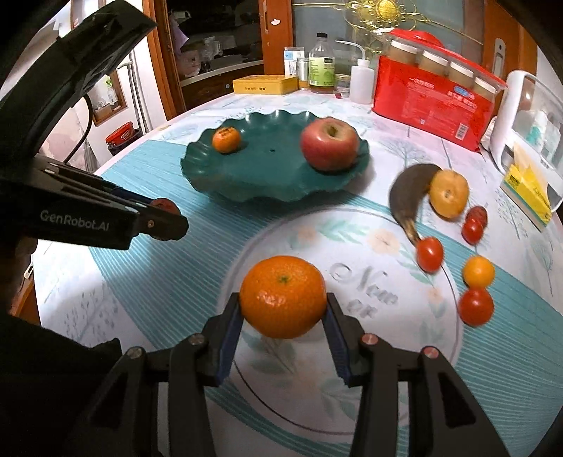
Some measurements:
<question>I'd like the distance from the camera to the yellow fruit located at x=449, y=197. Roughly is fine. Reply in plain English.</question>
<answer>In this image, the depth of the yellow fruit located at x=449, y=197 is roughly 17 centimetres.</answer>
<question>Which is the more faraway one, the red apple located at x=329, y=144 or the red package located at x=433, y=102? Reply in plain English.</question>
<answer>Given the red apple located at x=329, y=144 and the red package located at x=433, y=102, the farther one from the lens is the red package.</answer>
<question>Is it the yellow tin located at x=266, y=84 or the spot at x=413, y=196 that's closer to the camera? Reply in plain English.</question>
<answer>Of the yellow tin located at x=266, y=84 and the spot at x=413, y=196, the shallower in depth is the spot at x=413, y=196.</answer>
